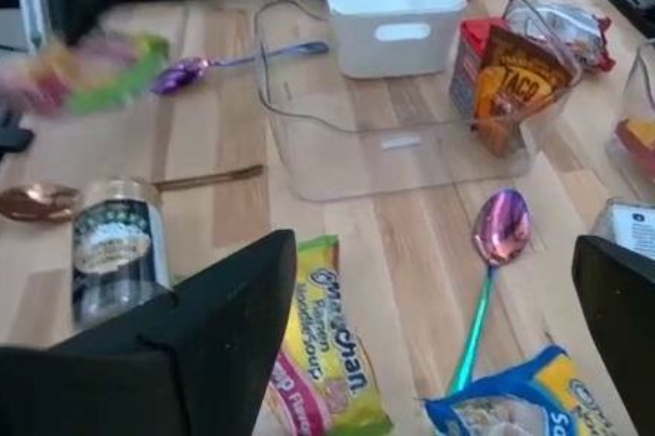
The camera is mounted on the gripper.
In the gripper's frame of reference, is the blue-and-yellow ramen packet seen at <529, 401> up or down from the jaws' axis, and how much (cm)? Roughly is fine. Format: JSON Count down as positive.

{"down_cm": 17}

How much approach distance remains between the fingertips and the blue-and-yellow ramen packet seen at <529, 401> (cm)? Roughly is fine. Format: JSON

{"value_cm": 12}

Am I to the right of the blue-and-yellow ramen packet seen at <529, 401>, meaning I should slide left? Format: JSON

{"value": false}

